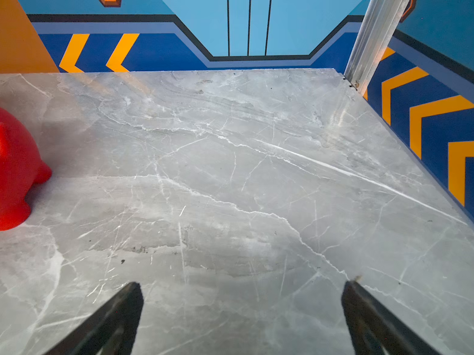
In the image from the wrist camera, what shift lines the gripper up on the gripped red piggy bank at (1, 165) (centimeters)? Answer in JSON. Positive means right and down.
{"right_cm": -18.9, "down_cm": -2.5}
